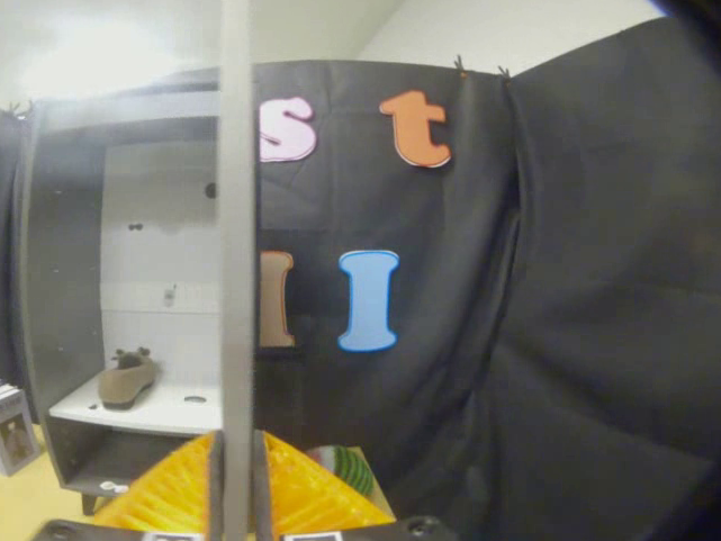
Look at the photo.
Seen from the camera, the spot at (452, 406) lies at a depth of 40.8 in.
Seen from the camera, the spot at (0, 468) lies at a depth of 17.0 in.
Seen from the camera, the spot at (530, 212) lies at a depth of 36.2 in.
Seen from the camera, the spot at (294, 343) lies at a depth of 37.2 in.
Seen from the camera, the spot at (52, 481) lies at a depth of 20.0 in.
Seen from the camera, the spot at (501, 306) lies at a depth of 38.8 in.
